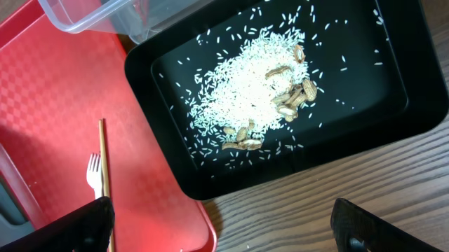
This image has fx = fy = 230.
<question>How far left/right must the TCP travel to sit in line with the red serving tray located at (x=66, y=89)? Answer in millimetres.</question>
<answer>left: 219mm</answer>
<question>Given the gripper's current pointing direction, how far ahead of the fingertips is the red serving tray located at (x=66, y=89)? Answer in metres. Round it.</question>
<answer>0.23m</answer>
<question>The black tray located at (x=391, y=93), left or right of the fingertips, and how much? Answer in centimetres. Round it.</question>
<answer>right: 17cm</answer>
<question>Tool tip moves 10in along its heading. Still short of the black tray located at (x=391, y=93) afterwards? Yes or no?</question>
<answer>no</answer>
